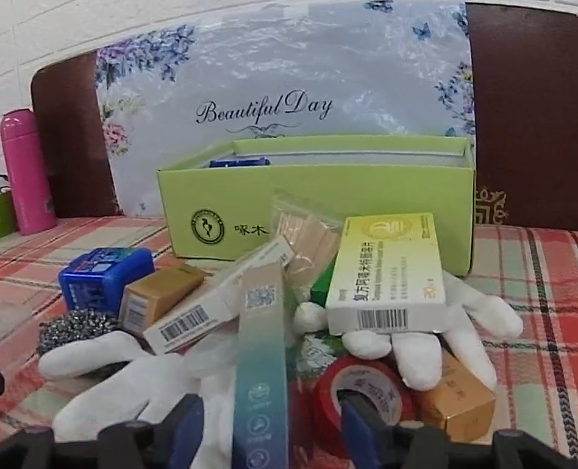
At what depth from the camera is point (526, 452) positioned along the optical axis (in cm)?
7.4

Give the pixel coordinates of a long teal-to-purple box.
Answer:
(263,405)

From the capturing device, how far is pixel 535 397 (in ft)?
0.694

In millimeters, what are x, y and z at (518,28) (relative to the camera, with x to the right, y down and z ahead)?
(238, -223, 396)

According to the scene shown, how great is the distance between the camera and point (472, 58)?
1.392ft

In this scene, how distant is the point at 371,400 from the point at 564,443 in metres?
0.104

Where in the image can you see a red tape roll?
(365, 387)

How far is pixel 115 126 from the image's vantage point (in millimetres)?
589

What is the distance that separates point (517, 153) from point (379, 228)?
23.3 centimetres

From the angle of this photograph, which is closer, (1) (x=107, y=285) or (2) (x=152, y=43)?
(1) (x=107, y=285)

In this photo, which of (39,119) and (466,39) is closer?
(466,39)

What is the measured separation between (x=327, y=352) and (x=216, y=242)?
201 millimetres

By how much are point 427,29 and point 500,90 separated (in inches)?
3.87

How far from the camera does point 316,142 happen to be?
1.655ft

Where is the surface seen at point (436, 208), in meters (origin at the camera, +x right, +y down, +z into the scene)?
(0.110, -0.021, 0.329)

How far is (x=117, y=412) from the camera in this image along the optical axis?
0.551 feet

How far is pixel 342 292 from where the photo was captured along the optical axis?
249 mm

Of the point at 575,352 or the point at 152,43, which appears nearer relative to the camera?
the point at 575,352

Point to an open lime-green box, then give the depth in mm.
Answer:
(376, 191), 341 mm

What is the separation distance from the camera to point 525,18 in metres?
0.390
